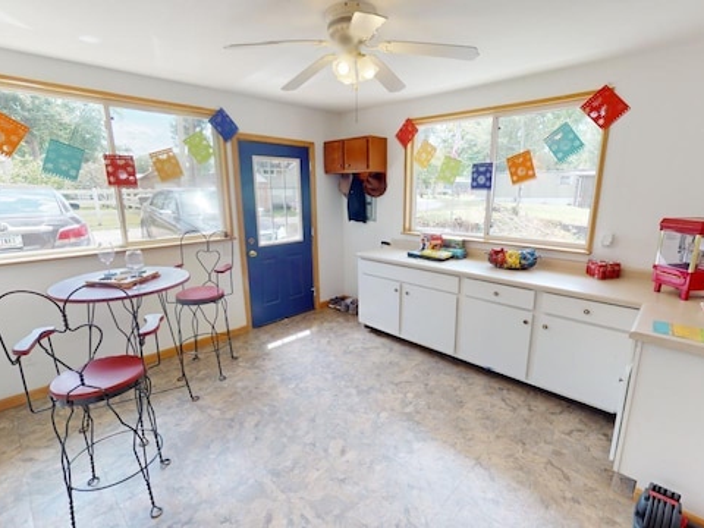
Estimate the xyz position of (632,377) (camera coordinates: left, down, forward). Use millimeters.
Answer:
(-1326, 536, 1631)

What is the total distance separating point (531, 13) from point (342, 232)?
3042mm

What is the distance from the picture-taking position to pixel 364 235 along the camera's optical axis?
425 centimetres

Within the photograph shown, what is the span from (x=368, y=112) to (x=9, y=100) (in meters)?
2.92

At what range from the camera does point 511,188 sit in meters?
3.03

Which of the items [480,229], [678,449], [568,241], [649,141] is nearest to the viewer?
[678,449]

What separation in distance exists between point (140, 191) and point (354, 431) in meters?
2.52

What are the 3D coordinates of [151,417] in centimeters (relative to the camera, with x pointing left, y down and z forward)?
(113, 87, 203)

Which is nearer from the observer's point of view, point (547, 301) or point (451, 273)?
point (547, 301)

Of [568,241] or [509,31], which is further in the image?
[568,241]

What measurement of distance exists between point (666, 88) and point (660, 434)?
6.85ft

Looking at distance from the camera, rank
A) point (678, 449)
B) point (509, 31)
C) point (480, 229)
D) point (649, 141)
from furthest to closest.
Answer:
point (480, 229) → point (649, 141) → point (509, 31) → point (678, 449)

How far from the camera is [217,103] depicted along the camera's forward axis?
10.6ft

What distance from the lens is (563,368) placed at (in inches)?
92.7

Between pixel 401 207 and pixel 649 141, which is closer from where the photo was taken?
pixel 649 141

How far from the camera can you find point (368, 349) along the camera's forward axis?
330 cm

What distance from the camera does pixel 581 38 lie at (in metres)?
2.04

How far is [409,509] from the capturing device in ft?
5.55

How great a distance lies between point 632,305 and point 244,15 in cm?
264

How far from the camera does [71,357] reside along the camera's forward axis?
8.88ft

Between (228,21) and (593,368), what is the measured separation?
116 inches

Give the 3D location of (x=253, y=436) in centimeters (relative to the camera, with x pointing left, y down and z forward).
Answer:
(61, 107, 221)

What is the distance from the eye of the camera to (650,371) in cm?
157
